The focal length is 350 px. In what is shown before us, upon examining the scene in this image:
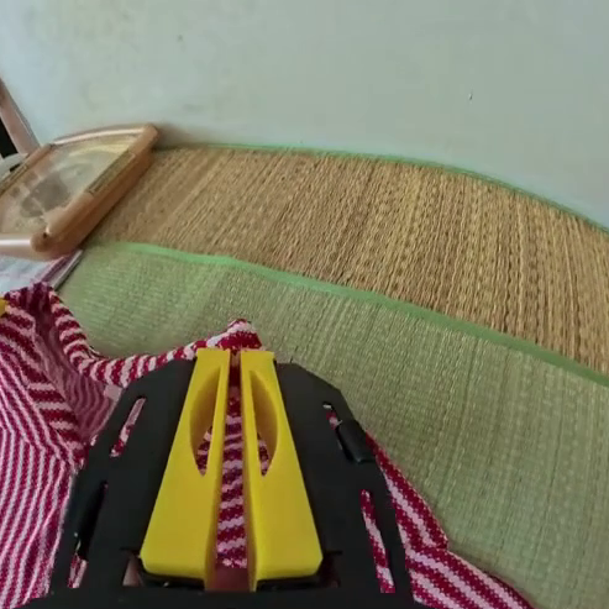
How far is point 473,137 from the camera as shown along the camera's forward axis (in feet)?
1.580

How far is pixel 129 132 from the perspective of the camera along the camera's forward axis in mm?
627

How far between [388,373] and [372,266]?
142 millimetres

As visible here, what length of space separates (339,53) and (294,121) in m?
0.144

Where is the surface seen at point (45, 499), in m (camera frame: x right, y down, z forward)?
(-0.271, 0.203, 0.260)

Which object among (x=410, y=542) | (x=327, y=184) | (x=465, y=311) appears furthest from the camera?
(x=327, y=184)

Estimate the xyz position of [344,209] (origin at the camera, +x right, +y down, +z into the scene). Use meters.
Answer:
(0.057, -0.133, 0.488)

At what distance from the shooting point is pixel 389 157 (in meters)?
0.556

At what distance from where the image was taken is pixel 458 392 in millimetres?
324

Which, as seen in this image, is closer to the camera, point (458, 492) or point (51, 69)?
point (458, 492)

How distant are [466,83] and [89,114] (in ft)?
2.477

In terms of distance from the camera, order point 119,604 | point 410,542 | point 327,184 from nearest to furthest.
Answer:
1. point 119,604
2. point 410,542
3. point 327,184

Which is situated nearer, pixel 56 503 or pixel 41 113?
pixel 56 503

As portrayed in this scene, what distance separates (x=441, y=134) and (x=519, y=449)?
0.442 m

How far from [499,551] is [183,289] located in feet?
1.464

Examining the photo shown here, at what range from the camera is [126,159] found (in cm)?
54.7

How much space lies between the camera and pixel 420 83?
17.75 inches

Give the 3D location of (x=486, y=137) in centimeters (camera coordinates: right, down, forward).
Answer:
(27.9, -25.3, 47.3)

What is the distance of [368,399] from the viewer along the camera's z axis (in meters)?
0.325

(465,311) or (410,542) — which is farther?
(465,311)

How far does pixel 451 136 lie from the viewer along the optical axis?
495 millimetres

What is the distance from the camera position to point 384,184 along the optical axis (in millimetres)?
513

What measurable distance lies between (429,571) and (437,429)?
0.415ft
